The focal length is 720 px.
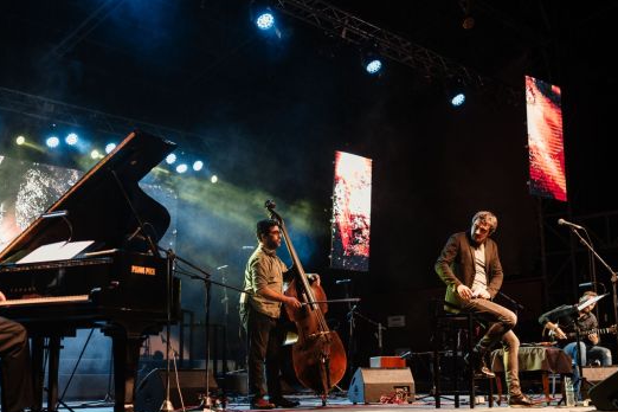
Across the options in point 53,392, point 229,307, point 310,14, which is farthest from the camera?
point 229,307

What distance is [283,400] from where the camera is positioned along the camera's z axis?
269 inches

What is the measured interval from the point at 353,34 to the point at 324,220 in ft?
12.9

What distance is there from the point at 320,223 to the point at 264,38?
4111 millimetres

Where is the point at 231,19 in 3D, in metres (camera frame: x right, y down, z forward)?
(-1.24, -2.99, 11.54)

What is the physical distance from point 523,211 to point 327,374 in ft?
21.6

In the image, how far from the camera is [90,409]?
7.58 m

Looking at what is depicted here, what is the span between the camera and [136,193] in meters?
4.63

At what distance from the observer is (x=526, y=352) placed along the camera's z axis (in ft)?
22.6

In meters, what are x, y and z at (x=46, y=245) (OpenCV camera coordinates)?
(-1.68, 0.25, 4.61)

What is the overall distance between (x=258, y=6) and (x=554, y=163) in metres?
5.12

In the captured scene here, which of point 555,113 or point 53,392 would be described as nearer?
point 53,392

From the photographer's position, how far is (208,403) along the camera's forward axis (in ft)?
17.7

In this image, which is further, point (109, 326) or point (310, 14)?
point (310, 14)

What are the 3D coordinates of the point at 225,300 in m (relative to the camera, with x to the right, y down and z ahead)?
(-1.37, 1.54, 11.78)

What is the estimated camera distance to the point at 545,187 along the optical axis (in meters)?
10.9

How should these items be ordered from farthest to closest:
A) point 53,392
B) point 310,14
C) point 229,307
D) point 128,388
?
point 229,307
point 310,14
point 53,392
point 128,388

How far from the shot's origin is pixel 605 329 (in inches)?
275

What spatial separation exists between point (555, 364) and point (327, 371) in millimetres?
2121

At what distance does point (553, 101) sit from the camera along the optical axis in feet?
37.4

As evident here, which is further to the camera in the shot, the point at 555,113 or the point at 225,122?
the point at 225,122

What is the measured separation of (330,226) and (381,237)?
1.16m

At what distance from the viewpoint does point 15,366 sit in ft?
14.3
